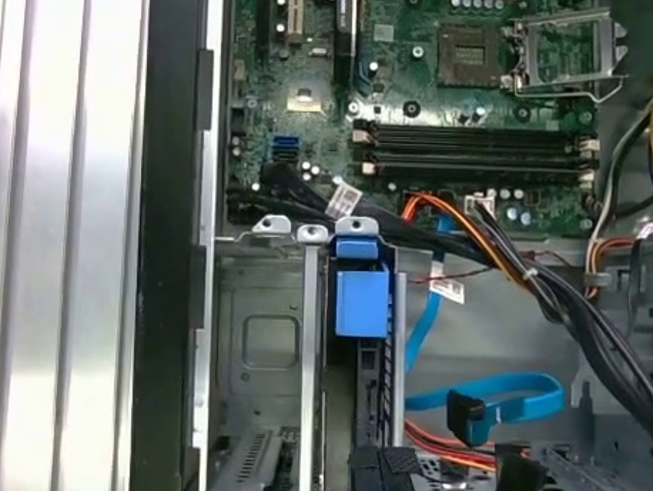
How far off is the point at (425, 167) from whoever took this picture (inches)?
14.1
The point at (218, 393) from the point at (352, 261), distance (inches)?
7.5
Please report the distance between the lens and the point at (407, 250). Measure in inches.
14.1
